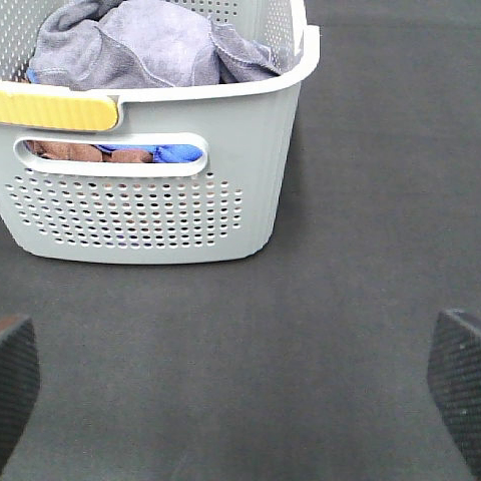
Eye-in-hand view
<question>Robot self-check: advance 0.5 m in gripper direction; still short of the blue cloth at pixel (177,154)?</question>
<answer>No.</answer>
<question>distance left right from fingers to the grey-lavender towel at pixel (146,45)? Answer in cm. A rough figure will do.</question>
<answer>Left by 8 cm.</answer>
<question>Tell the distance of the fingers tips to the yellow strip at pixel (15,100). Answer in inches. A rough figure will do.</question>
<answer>About 9 in.</answer>
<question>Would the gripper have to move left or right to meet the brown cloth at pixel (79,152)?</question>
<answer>Left.</answer>
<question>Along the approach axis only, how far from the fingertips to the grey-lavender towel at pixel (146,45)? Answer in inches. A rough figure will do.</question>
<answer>About 17 in.</answer>
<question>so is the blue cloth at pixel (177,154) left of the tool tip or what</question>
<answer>Yes.</answer>
